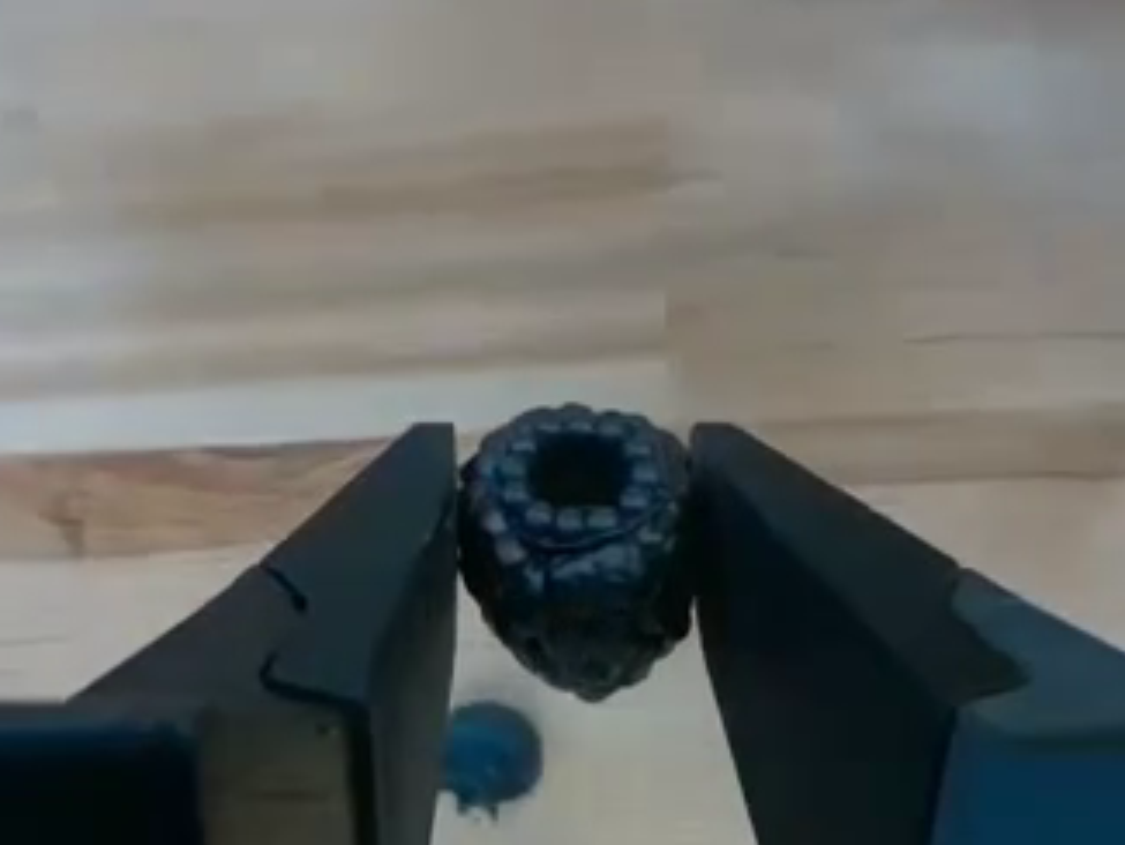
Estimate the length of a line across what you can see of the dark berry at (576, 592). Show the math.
Actual size ~ 2.6 cm
Edge pixels: (571, 406), (580, 697)
Size in the image = sqrt((580 - 571)**2 + (697 - 406)**2) = 291 px
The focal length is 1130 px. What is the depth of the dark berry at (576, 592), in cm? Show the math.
Depth = focal length * actual size / size in the image = 1130 * 2.6 / 291 = 10.1 cm
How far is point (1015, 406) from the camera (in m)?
0.149
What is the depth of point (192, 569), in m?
0.155
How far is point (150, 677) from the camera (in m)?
0.060
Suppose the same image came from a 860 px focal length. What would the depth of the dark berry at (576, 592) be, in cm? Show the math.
Depth = focal length * actual size / size in the image = 860 * 2.6 / 291 = 7.7 cm
